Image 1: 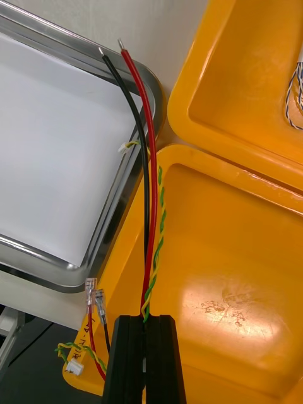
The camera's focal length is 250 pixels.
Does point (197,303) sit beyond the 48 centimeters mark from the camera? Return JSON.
{"estimate": false}
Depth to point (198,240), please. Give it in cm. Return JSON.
{"estimate_cm": 29}
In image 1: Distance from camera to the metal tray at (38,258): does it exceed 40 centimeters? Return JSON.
{"estimate": false}
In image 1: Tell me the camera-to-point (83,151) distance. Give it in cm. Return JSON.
{"estimate_cm": 26}
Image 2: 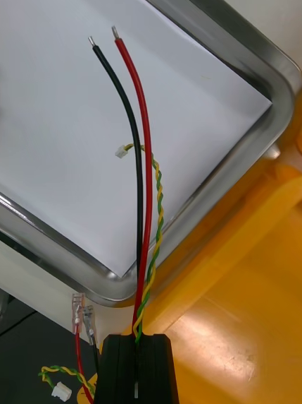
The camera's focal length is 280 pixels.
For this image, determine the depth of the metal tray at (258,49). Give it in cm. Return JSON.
{"estimate_cm": 19}
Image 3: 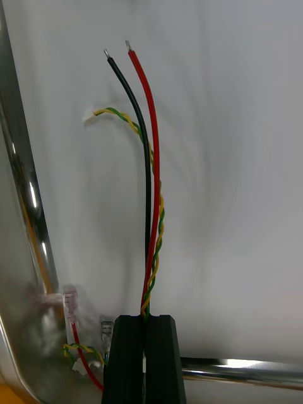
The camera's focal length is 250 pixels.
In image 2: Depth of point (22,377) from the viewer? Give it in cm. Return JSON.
{"estimate_cm": 89}
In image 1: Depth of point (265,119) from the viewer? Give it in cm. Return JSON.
{"estimate_cm": 24}
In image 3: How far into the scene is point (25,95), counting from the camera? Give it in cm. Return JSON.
{"estimate_cm": 11}
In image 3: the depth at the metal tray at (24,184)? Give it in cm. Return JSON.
{"estimate_cm": 12}
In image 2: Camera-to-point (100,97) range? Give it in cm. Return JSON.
{"estimate_cm": 23}
